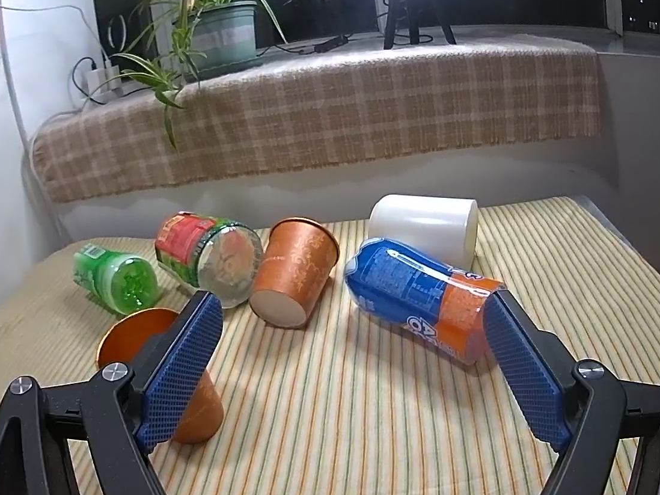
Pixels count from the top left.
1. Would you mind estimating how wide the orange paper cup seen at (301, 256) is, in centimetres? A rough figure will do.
6 centimetres.
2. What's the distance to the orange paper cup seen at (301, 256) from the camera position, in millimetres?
308 millimetres.
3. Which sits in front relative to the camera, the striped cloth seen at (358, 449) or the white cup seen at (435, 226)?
The striped cloth.
